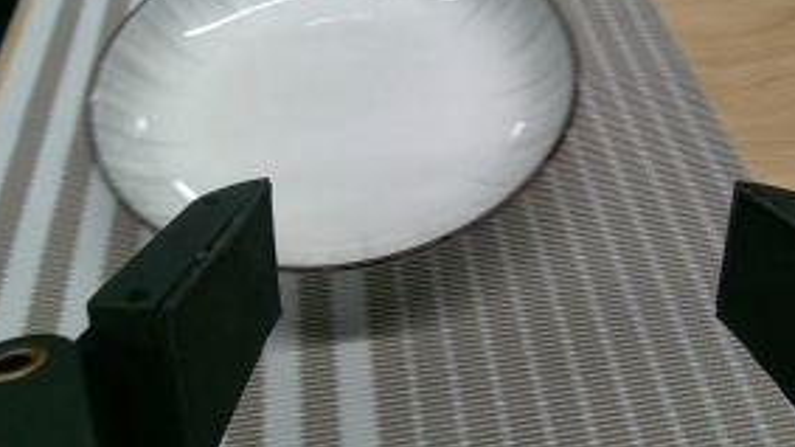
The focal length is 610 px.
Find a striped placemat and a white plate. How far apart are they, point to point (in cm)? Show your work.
Striped placemat: pixel (507, 375), depth ≈ 18.9 cm
White plate: pixel (344, 63), depth ≈ 26.2 cm
Offset in the image plane ≈ 12.8 cm
Depth offset = 26.2 − 18.9 = 7.3 cm
Distance = √(offset in the image plane² + depth offset²) = √(12.8² + 7.3²) = 14.7 cm
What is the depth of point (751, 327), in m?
0.083
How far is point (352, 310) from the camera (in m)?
0.202
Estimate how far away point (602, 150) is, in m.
0.241
